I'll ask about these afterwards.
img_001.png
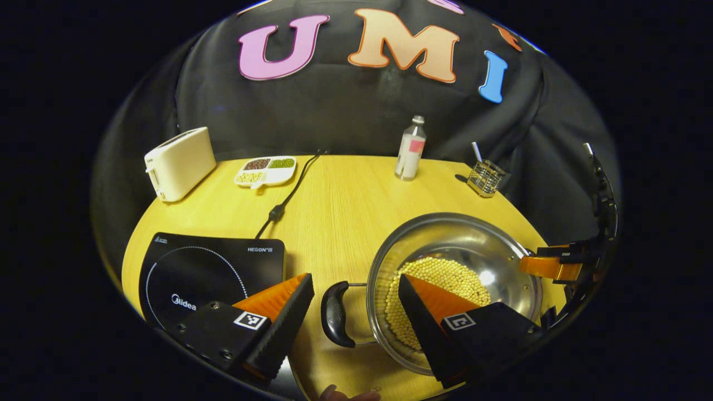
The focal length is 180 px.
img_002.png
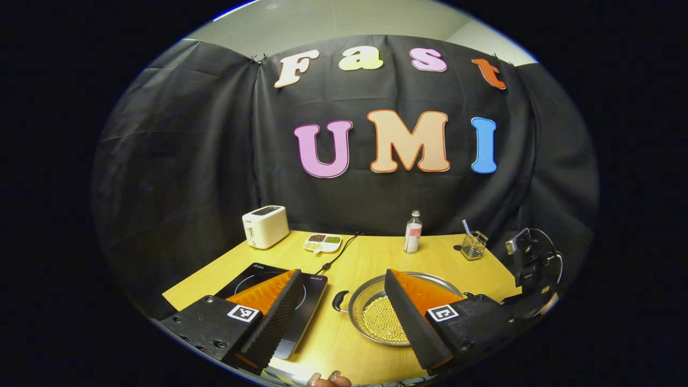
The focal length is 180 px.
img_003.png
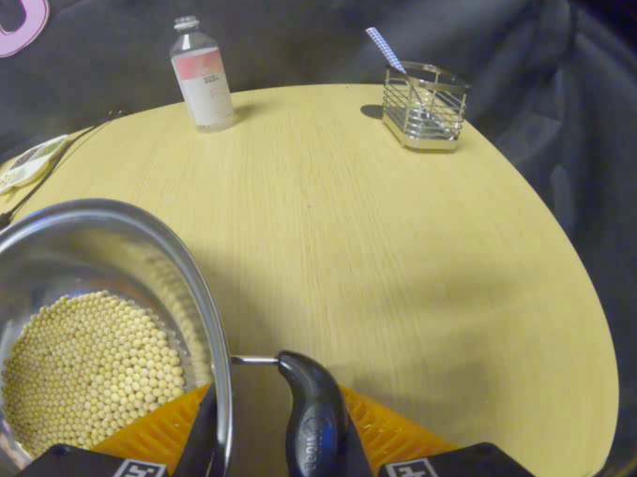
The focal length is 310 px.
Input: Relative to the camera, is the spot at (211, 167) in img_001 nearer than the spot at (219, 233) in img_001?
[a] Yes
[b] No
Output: b
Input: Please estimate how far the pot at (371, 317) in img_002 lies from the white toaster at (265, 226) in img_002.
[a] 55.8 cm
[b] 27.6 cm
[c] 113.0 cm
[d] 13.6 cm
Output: a
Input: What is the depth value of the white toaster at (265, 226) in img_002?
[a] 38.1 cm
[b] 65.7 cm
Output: b
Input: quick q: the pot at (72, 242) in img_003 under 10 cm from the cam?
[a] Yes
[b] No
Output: b
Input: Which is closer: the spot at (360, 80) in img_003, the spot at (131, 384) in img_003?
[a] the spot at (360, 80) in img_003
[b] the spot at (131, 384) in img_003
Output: b
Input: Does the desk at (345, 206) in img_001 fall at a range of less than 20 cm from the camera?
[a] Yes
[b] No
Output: b
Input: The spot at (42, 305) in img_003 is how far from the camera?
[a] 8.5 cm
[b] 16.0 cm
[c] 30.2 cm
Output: b
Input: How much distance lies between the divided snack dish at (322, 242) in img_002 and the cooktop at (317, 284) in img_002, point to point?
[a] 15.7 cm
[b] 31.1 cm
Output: b
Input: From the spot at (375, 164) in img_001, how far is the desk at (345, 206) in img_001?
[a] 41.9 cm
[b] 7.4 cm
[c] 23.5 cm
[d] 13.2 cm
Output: c
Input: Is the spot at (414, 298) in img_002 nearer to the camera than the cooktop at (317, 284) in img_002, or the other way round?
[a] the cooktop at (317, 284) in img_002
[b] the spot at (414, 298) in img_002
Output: b
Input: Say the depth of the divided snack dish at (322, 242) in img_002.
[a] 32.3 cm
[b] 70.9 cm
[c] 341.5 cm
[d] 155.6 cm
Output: b
